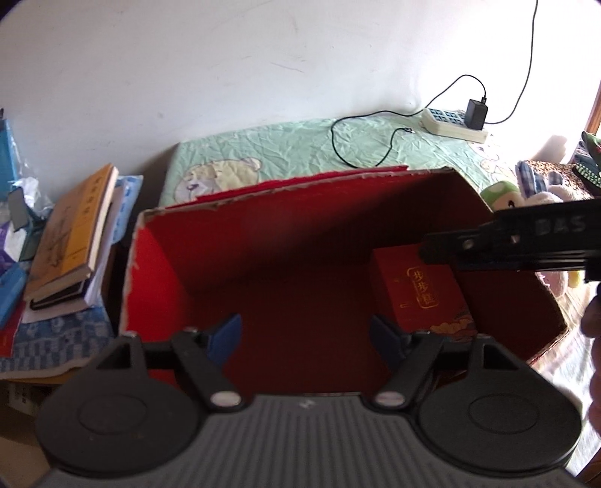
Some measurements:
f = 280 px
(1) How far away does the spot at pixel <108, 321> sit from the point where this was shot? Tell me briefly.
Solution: 0.298 meters, roughly.
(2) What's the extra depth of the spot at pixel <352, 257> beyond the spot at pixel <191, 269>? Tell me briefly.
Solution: Close to 0.044 meters.
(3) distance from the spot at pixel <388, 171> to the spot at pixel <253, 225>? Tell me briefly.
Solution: Around 0.128 meters, point to point.
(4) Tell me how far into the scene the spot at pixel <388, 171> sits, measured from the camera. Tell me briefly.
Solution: The spot at pixel <388, 171> sits about 0.234 meters away.
